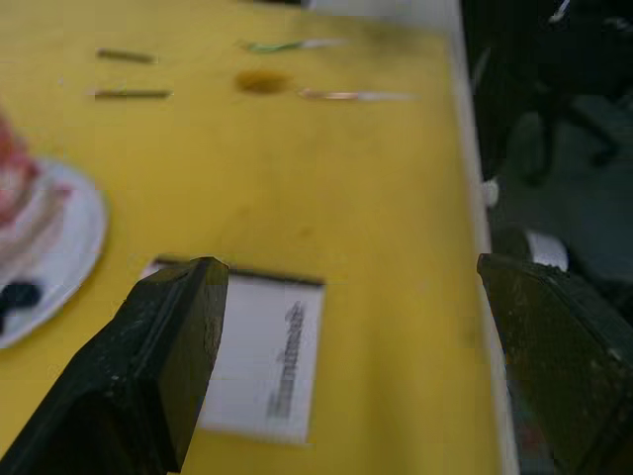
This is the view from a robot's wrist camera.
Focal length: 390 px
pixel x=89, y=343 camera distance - 6.3 cm
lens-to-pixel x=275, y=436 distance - 14.5 cm
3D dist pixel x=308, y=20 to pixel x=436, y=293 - 30.7 cm
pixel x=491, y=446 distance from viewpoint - 15.2 cm
